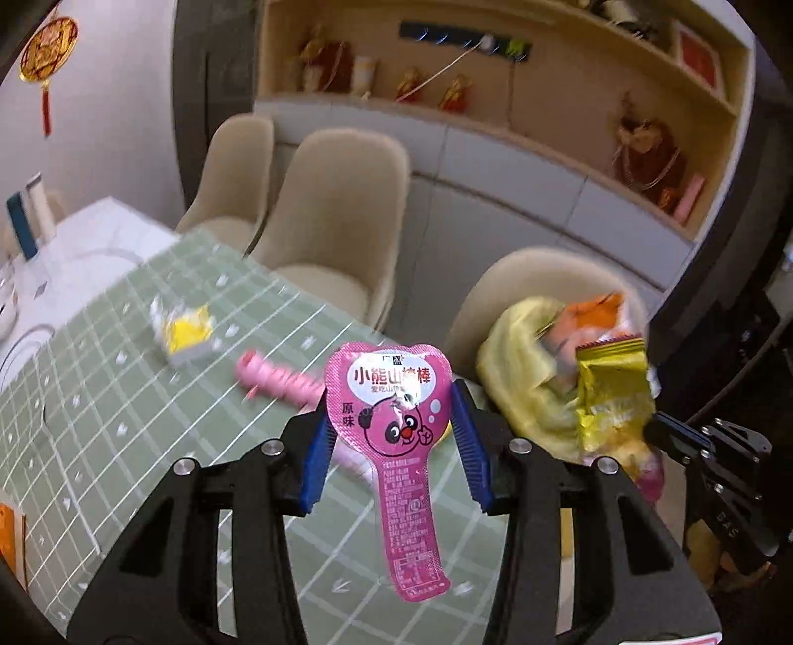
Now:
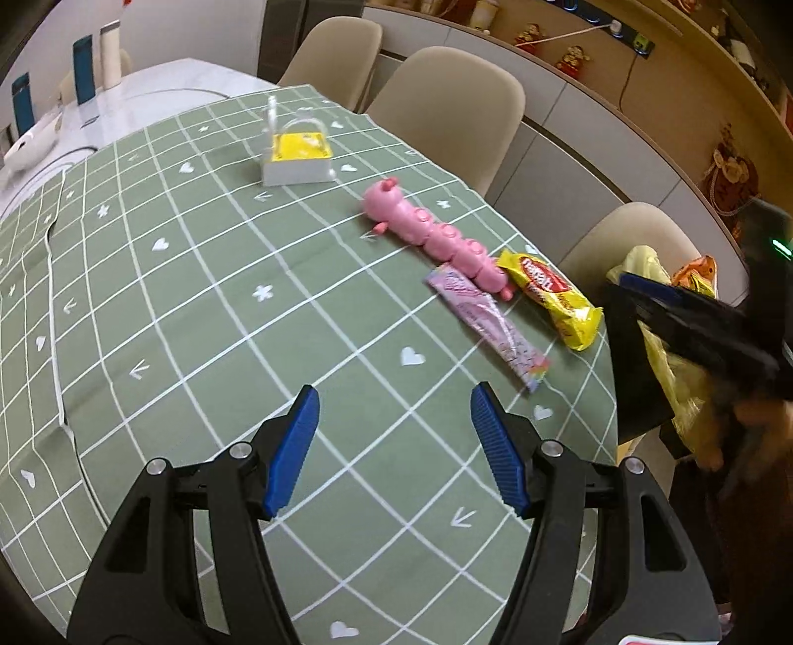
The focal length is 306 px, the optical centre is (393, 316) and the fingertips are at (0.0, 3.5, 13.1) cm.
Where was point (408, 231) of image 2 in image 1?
[271, 389]
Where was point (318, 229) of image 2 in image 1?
[214, 401]
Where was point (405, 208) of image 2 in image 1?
[265, 371]
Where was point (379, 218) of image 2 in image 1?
[250, 384]
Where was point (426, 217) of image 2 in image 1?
[283, 374]
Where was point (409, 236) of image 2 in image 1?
[274, 392]
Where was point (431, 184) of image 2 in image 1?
[298, 324]
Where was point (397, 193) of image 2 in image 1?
[257, 361]
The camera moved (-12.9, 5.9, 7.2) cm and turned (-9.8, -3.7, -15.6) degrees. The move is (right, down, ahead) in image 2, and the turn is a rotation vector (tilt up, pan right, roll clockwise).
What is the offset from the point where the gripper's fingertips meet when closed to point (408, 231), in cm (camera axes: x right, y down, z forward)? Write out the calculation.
In image 1: (271, 389)
Lens distortion: too large to triangulate
Estimated depth ≈ 23.5 cm
Right of the camera ≈ 1.2 cm
Down from the camera ≈ -6.7 cm
Offset = (right, down, depth) − fingertips = (1.2, -6.7, 23.5) − (0.0, 3.5, 13.1) = (1.2, -10.2, 10.4) cm
Is that point where the fingertips would close? no
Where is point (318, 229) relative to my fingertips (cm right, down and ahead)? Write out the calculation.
In image 1: (214, 401)
Lens distortion: too large to triangulate
Estimated depth ≈ 23.2 cm
Right of the camera ≈ -5.9 cm
Down from the camera ≈ -7.0 cm
Offset = (right, down, depth) − fingertips = (-5.9, -7.0, 23.2) − (0.0, 3.5, 13.1) = (-5.9, -10.5, 10.1) cm
Is that point where the fingertips would close? no
